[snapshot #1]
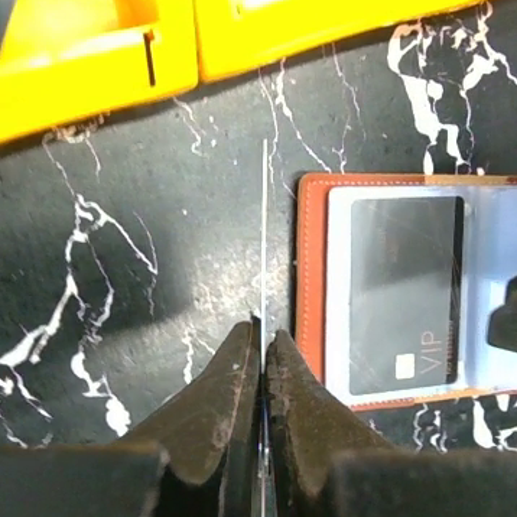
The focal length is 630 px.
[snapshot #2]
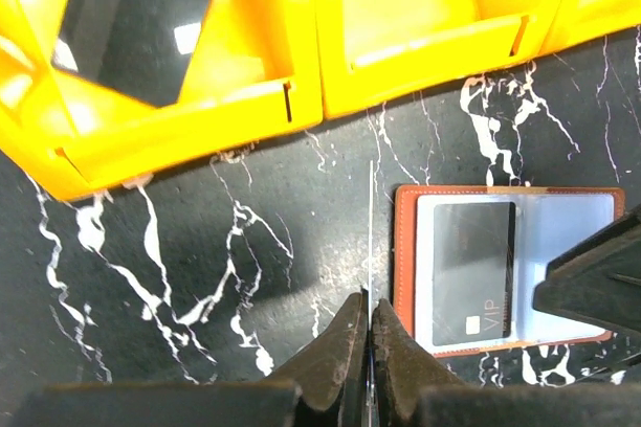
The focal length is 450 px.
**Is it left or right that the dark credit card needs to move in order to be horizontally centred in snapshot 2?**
left

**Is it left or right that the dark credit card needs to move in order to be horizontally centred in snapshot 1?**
left

